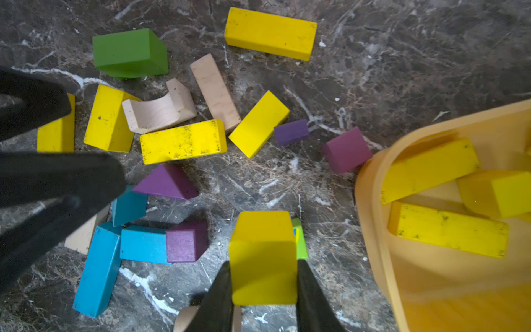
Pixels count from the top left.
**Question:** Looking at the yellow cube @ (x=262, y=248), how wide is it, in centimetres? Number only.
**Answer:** 2.9

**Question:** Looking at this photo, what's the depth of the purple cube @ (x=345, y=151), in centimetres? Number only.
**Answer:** 16.5

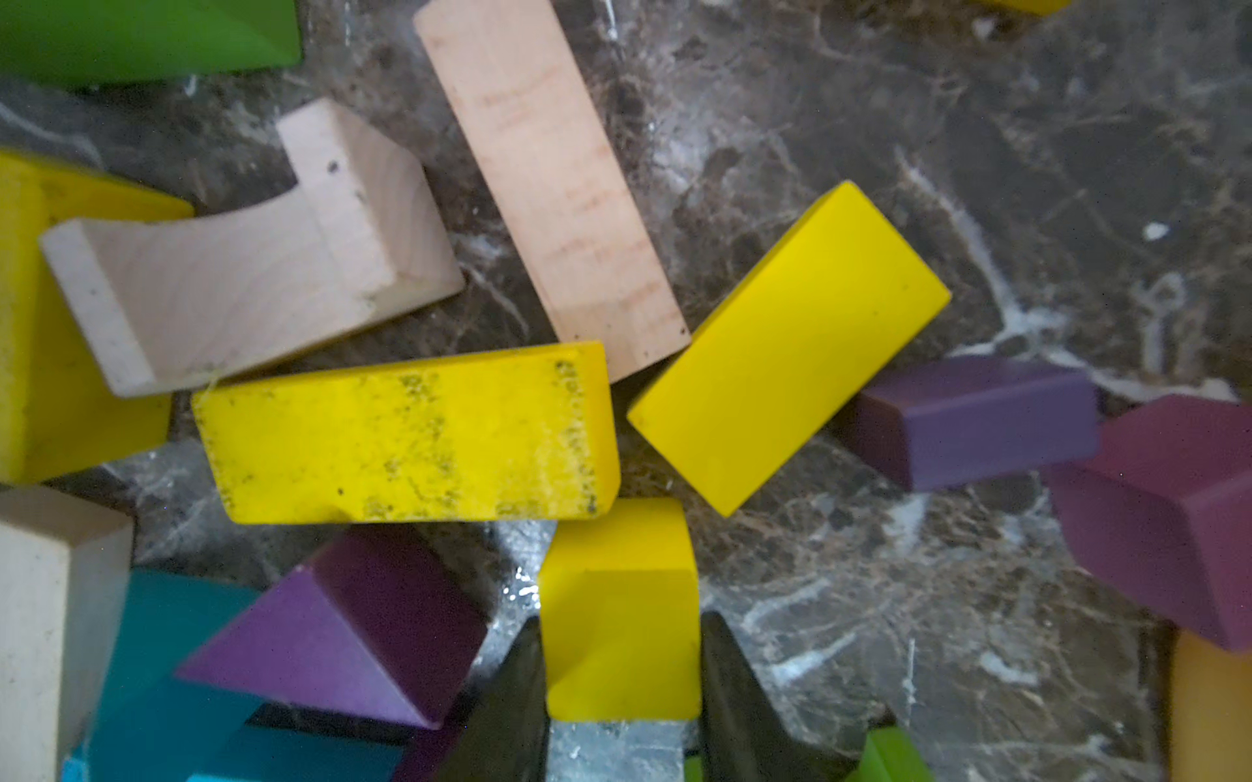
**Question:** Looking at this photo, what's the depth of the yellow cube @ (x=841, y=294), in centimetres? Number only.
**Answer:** 8.5

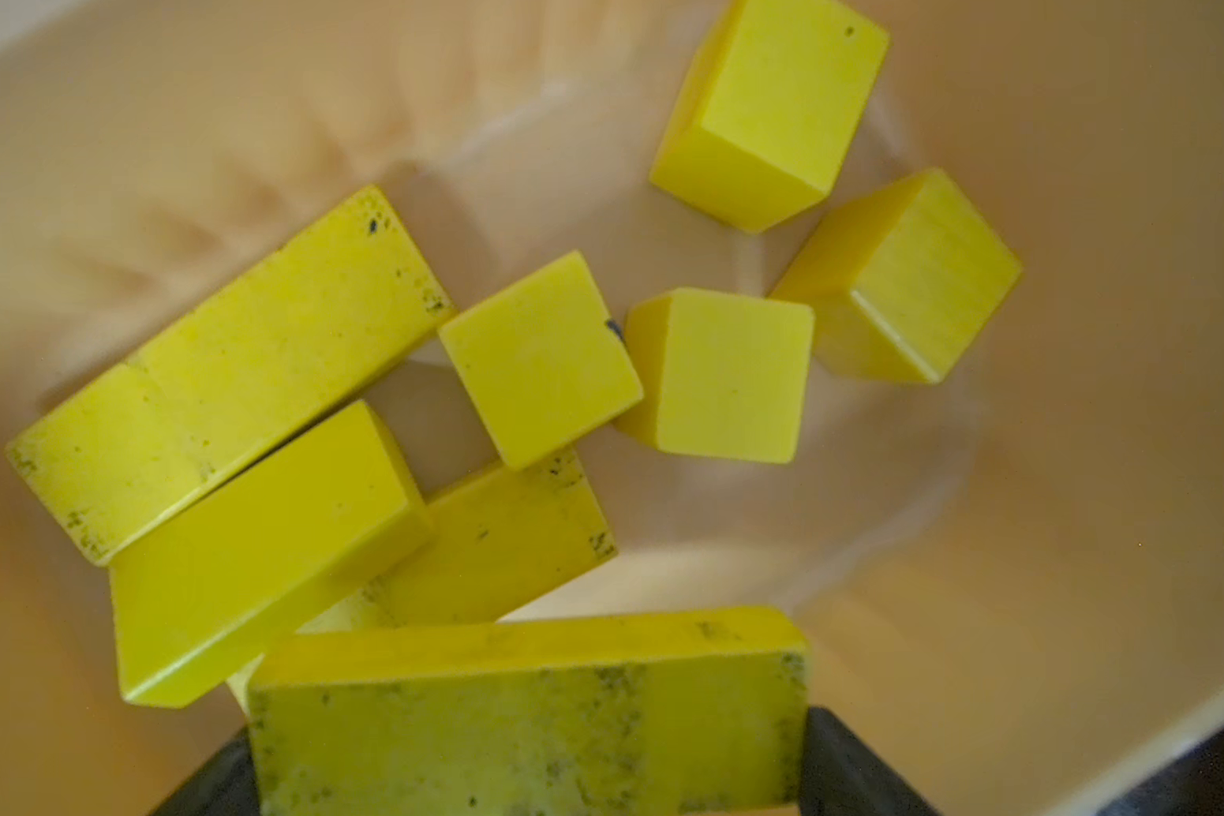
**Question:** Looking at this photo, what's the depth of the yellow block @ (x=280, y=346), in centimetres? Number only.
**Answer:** 11.0

